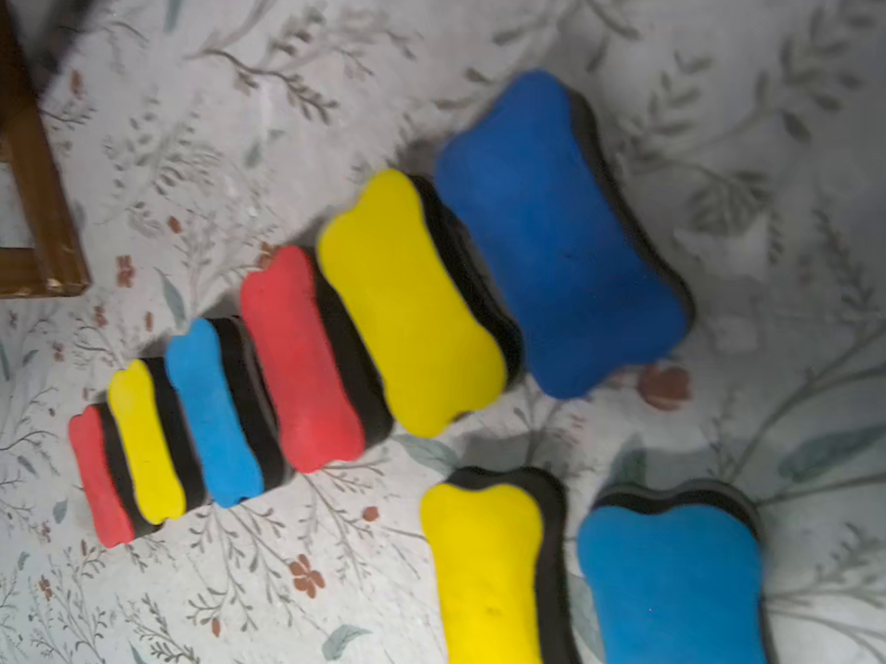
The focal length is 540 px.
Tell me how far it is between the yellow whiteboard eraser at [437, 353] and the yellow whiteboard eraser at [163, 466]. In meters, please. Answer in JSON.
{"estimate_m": 0.153}
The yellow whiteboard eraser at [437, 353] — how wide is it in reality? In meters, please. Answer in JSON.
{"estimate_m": 0.037}
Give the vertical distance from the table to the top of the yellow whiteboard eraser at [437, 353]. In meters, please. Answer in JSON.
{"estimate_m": 0.020}
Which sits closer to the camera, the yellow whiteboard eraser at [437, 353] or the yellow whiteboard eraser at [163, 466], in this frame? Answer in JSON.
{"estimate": "yellow whiteboard eraser at [437, 353]"}
